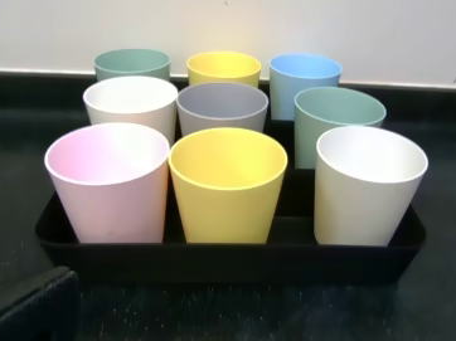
If the pink cup located at (106,160) were moved to the other side of the yellow cup located at (227,160), which way would it travel in the picture, right or left?
Answer: right
Wiping the photo from its left edge toward its right edge, which gets reached sooner, the pink cup located at (106,160) or the yellow cup located at (227,160)?
Answer: the pink cup
